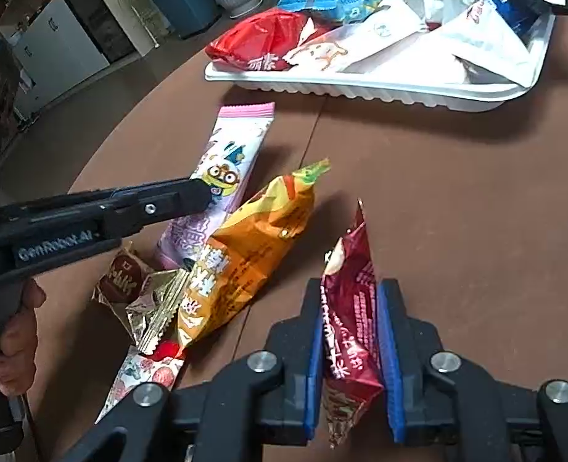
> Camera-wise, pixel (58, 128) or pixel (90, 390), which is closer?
That's pixel (90, 390).
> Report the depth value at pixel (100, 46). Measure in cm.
Depth: 254.3 cm.
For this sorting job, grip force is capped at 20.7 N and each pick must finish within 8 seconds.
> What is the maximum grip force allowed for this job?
20.7 N
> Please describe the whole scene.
A dark gripper with blue-lined fingers is around a dark red wrapped packet above a brown tabletop. Several other colourful packets lie to its left, and a white tray full of packets sits at the top. A hand and a dark arm-like part labelled "ROBOTICS" appear on the left.
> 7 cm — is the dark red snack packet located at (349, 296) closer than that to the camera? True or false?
False.
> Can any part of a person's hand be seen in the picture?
Yes, at the left edge.
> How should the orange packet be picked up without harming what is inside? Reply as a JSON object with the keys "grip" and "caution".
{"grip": "close gently around the middle of the packet", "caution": "avoid squeezing hard, as the wrapper is soft and the contents may be crushed"}
